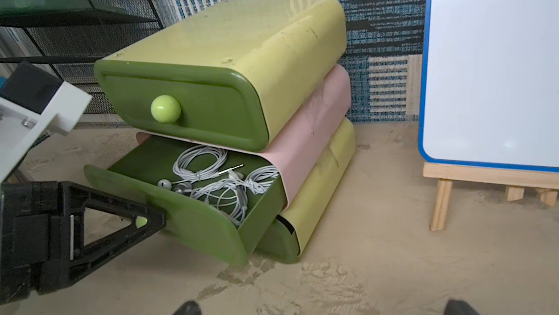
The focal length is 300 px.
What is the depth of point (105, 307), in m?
0.348
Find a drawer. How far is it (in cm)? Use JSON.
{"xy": [214, 82], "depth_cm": 23.9}
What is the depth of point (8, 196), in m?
0.191
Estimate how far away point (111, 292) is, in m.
0.361
